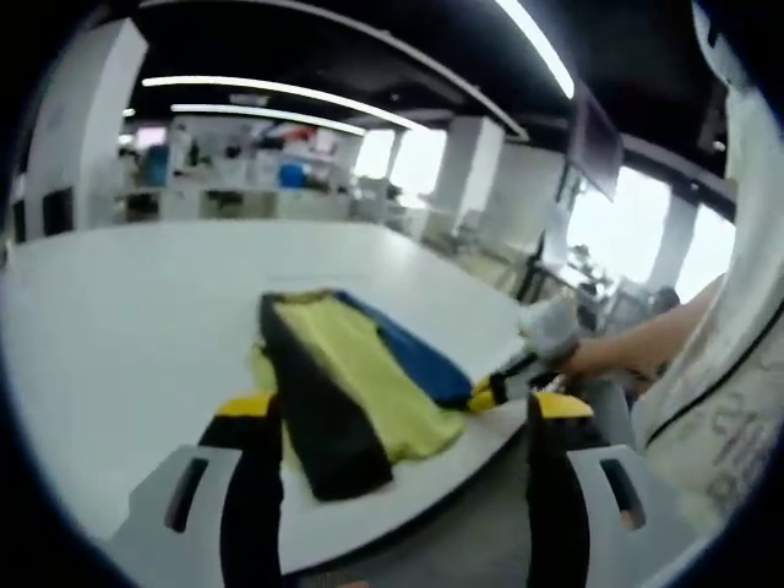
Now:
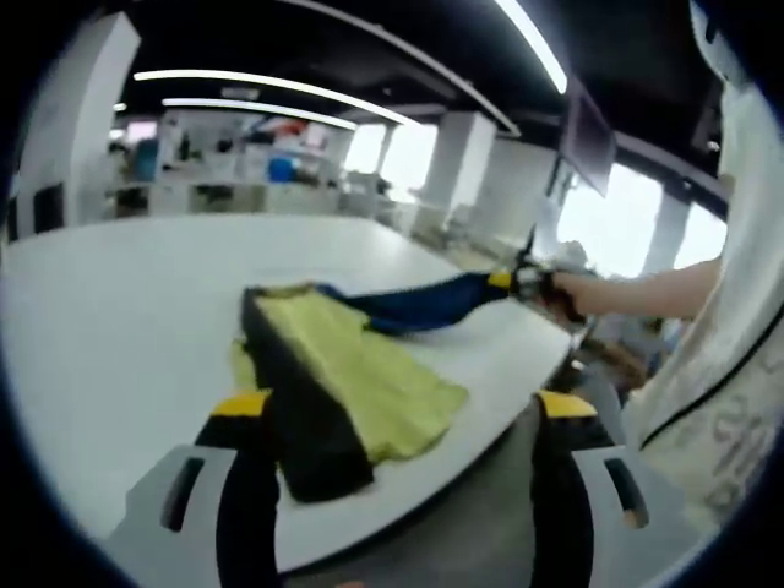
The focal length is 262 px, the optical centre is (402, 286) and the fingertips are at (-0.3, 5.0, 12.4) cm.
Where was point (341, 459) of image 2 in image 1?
[357, 459]
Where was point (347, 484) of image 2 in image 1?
[365, 483]
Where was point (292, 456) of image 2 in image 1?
[310, 456]
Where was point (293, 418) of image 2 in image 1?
[308, 419]
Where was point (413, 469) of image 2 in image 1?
[430, 468]
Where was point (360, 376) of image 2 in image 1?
[379, 380]
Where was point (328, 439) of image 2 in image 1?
[343, 439]
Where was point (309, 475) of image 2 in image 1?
[328, 475]
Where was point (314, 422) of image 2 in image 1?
[334, 423]
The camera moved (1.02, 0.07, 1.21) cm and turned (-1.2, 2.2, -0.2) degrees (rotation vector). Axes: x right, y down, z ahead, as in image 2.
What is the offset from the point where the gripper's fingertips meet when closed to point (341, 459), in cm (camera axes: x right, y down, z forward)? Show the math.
Same point in image 1: (357, 459)
Lens distortion: too large to triangulate
Depth ≈ 21.0 cm
Right of the camera ≈ -6.0 cm
Down from the camera ≈ 17.0 cm
Offset = (right, down, depth) − fingertips = (-6.0, 17.0, 21.0) − (-0.3, 5.0, 12.4) = (-5.7, 12.0, 8.6) cm
Would the fingertips close on that exact spot? no
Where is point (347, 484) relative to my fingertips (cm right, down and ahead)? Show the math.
Same point in image 1: (365, 483)
Lens distortion: too large to triangulate
Depth ≈ 19.9 cm
Right of the camera ≈ -5.5 cm
Down from the camera ≈ 19.6 cm
Offset = (right, down, depth) − fingertips = (-5.5, 19.6, 19.9) − (-0.3, 5.0, 12.4) = (-5.2, 14.6, 7.5) cm
Would the fingertips close on that exact spot? no
